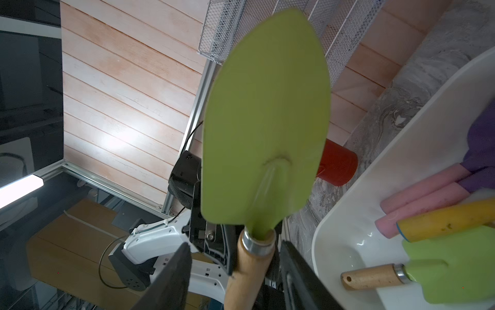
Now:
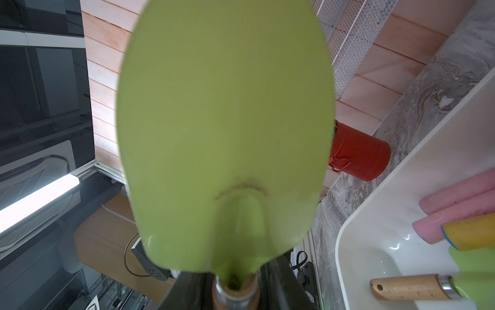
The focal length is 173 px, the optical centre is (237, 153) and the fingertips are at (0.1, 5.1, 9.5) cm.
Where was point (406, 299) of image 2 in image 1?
[369, 287]
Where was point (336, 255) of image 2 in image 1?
[312, 252]
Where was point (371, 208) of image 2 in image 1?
[342, 208]
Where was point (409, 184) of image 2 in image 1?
[373, 188]
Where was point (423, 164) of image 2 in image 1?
[383, 171]
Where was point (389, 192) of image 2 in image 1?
[357, 195]
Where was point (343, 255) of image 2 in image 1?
[318, 252]
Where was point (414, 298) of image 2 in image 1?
[376, 286]
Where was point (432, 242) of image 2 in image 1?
[389, 236]
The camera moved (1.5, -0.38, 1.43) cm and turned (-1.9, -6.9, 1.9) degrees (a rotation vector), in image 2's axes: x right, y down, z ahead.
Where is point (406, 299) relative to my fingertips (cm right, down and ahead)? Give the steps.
In image 1: (369, 287)
Lens distortion: small
Without the rotation = (369, 287) rotated by (1.9, 6.9, -1.9) degrees = (406, 287)
Shift in y = 287 - 299 = -12 px
Pixels from centre = 287 - 153 = 134 px
Depth = (focal length × move down - pixels from centre × move ahead) / shift = (173 × (-0.38) - 134 × 1.43) / (-12) = (-65.74 - 191.62) / (-12) = -257.36 / (-12) = 21.4 cm
Right of the camera ≈ 21.0 cm
Down from the camera ≈ 16.9 cm
Offset = (right, down, depth) - fingertips = (21.0, 16.9, 21.4) - (0.1, 5.1, 9.5) = (20.9, 11.8, 11.9) cm
Between the fingers? no
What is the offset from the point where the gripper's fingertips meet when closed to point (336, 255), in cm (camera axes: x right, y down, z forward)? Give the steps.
In image 1: (312, 252)
Lens distortion: small
Without the rotation = (312, 252) rotated by (1.9, 6.9, -1.9) degrees = (340, 247)
Shift in y = 247 - 255 = -8 px, too small to triangulate
Depth by eye ≈ 28.2 cm
Right of the camera ≈ 16.2 cm
Down from the camera ≈ 15.6 cm
Offset = (right, down, depth) - fingertips = (16.2, 15.6, 28.2) - (0.1, 5.1, 9.5) = (16.1, 10.5, 18.7) cm
Between the fingers? no
